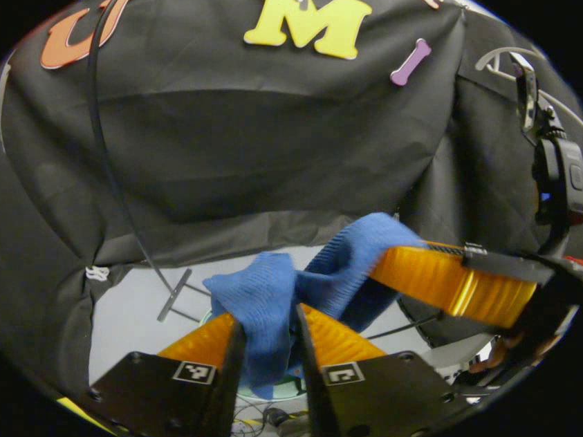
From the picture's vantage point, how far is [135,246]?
73.8 cm

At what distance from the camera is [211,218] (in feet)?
2.42

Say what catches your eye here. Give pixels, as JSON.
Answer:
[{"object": "blue garment", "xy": [347, 250]}]

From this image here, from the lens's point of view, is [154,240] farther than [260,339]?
Yes

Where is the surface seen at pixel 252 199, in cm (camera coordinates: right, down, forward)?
(-13.0, -7.3, 73.5)

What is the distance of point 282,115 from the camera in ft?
1.75

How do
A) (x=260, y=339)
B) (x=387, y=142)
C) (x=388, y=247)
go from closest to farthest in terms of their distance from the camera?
1. (x=260, y=339)
2. (x=388, y=247)
3. (x=387, y=142)

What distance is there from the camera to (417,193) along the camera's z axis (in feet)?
2.92

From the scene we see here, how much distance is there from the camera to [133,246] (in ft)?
2.41

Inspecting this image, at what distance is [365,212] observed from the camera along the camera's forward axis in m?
0.92

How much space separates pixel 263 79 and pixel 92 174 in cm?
59.9

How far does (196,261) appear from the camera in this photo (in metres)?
0.88

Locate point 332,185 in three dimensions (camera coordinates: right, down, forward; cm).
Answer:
(15.2, -13.7, 79.9)

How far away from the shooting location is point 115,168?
0.46 meters

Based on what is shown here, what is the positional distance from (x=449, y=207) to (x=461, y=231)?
0.12 metres

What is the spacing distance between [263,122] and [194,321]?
82.5 cm

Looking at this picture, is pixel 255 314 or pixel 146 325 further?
pixel 146 325

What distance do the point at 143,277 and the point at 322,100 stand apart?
1.03 meters
